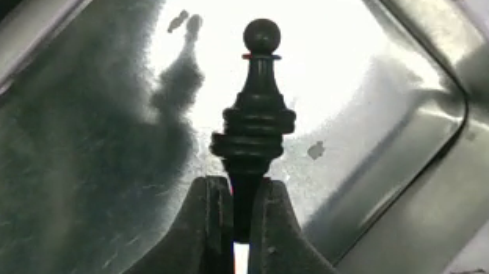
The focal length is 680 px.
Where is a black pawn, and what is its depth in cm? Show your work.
Pixel: (256, 118)
Edge pixels: (224, 121), (281, 139)
Size in the image = √((281 - 224)² + (139 - 121)²) = 60 px
Actual size ≈ 1.2 cm
Distance = focal length × actual size / size in the image = 680 × 1.2 / 60 = 13.6 cm
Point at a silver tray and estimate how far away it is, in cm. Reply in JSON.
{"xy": [11, 227], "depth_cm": 19.8}
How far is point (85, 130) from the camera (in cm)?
19.9
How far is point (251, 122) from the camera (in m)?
0.141
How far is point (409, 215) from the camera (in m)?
0.217
